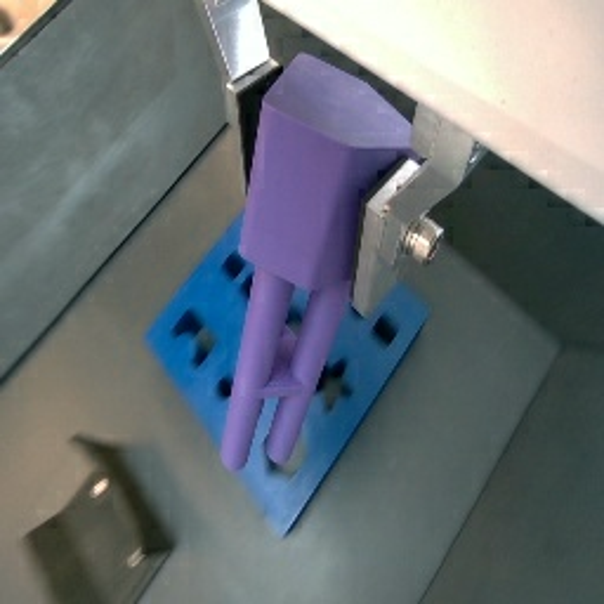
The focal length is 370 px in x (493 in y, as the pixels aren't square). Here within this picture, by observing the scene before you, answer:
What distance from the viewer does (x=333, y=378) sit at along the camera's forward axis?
42.6 cm

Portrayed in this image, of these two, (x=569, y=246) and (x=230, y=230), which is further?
(x=230, y=230)

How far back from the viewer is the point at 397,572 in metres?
0.369

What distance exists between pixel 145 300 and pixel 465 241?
414mm

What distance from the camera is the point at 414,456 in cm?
39.8

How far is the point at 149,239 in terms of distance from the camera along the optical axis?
52.2cm

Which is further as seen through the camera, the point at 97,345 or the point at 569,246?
the point at 97,345

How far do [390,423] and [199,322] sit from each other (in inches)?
9.54

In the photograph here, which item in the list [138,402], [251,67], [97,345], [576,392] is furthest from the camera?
[97,345]

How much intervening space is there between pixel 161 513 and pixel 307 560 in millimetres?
169

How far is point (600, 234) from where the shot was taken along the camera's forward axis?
33.1cm

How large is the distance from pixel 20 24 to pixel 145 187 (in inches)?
8.05

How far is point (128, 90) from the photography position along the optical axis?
500mm

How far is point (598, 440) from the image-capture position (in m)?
0.332

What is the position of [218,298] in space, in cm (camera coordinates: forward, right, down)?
(42.6, -8.9, -0.3)

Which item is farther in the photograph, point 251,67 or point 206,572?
point 206,572

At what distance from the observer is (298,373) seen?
17.1cm

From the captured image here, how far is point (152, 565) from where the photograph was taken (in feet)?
1.289

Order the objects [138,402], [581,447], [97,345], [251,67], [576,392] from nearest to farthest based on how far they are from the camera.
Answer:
[251,67], [581,447], [576,392], [138,402], [97,345]

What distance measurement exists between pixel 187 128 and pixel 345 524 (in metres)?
0.450

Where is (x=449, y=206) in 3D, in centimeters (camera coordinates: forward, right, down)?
(43.5, 18.3, -8.5)

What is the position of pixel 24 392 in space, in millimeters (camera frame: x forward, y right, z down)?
(478, -354, 89)

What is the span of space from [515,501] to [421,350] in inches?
5.68
